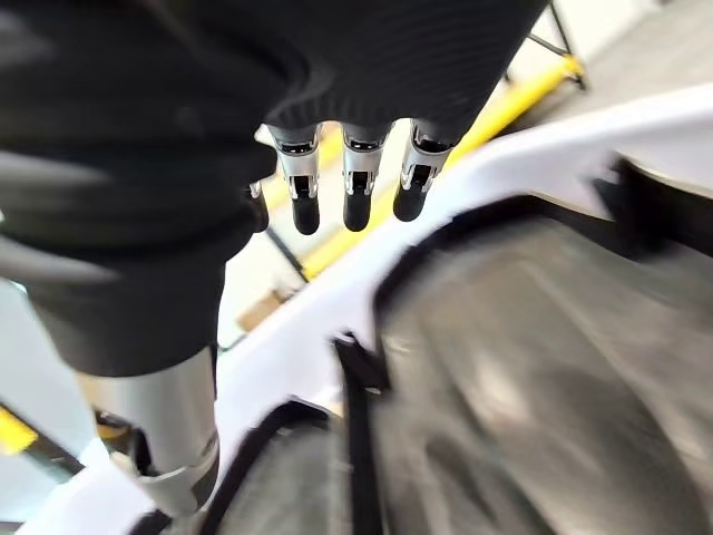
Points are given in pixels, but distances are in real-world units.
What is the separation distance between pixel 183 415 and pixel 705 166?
0.24 metres

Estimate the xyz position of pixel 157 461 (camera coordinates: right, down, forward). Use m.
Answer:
(-0.038, 0.037, 0.073)

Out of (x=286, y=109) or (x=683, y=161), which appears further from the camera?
(x=683, y=161)

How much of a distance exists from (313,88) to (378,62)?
0.040 feet

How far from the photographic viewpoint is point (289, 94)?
6.0 cm

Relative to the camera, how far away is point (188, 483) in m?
0.08

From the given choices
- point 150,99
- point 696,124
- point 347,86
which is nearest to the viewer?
point 150,99

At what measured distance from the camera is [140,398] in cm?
6.5

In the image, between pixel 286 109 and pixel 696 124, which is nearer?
pixel 286 109

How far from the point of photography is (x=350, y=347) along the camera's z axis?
263 mm

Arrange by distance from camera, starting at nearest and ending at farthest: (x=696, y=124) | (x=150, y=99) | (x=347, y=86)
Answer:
(x=150, y=99)
(x=347, y=86)
(x=696, y=124)

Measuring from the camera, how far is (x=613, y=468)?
14.2 cm

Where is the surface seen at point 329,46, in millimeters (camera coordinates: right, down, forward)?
(-2, -38, 56)

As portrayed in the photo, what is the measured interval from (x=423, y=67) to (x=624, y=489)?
0.552ft

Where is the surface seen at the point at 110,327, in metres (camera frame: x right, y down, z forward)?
(-0.037, 0.007, 0.057)

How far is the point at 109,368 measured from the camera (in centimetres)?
6.0

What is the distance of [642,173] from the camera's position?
6.83 inches

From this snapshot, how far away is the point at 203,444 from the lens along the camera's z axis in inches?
3.15

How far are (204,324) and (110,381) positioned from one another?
0.059 ft

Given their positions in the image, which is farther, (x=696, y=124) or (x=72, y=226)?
(x=696, y=124)

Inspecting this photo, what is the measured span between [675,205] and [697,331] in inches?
2.41

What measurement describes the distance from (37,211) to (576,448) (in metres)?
0.20

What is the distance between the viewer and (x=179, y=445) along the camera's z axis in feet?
0.24
